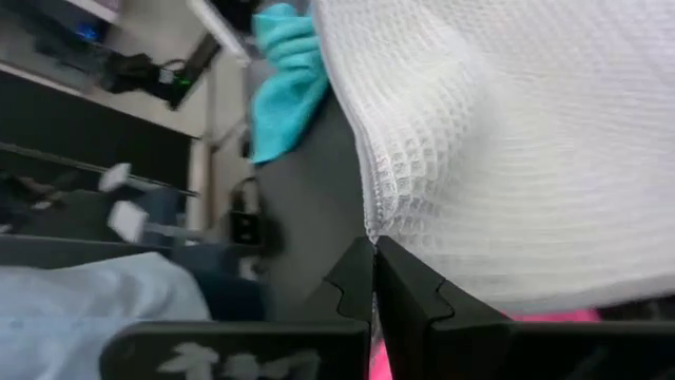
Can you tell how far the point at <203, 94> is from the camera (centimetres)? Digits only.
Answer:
315
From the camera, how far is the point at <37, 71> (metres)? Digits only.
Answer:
2.32
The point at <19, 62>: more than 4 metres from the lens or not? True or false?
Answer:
false
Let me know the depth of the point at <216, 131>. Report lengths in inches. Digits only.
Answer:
111
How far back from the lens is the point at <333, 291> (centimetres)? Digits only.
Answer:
7
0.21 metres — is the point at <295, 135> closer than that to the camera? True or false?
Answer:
false
